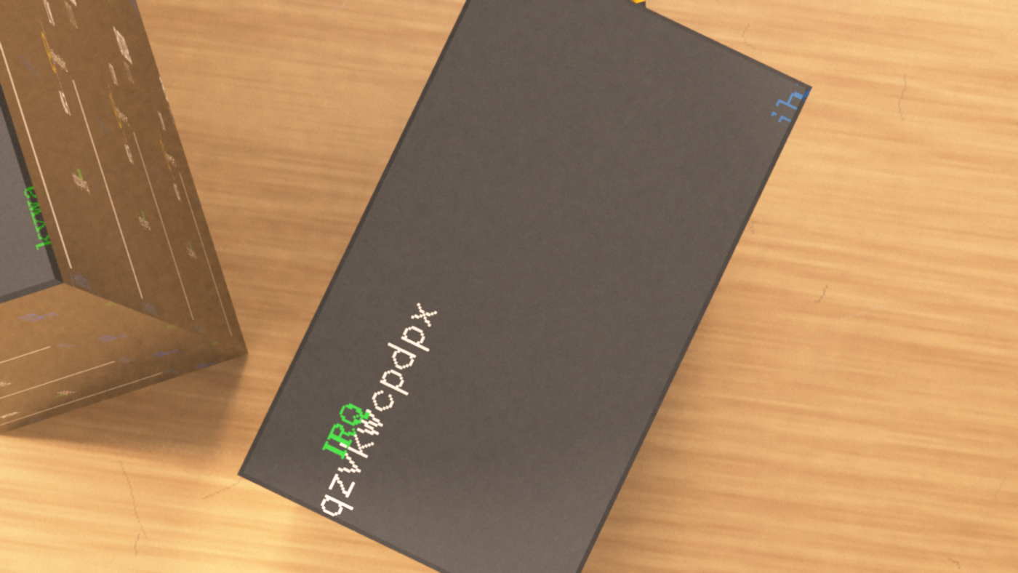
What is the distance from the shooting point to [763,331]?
2.278ft

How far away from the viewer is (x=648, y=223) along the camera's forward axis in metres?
0.512

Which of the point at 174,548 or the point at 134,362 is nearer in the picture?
the point at 134,362

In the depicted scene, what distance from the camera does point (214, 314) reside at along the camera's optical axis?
0.634 meters

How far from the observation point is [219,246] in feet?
2.280

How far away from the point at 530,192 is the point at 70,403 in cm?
18.1

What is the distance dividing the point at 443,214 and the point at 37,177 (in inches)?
4.45

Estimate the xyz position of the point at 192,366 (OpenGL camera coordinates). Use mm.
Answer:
(-66, -17, -673)

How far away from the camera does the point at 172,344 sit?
1.912ft

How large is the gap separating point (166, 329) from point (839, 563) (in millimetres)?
205

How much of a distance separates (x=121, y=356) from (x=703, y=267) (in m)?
0.117

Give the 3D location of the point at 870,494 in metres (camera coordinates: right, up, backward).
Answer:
(0.077, -0.045, -0.693)

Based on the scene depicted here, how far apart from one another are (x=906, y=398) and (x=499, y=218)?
20.4 cm

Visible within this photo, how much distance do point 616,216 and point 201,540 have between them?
20.8cm

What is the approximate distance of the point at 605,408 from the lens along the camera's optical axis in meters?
0.511

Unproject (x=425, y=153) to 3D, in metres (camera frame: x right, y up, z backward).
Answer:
(-0.013, 0.021, -0.513)

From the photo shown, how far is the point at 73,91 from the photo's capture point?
19.40 inches

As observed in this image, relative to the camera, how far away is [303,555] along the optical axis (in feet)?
2.269

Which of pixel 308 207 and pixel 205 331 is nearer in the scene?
pixel 205 331

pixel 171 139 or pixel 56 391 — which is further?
pixel 171 139

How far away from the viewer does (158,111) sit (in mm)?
657
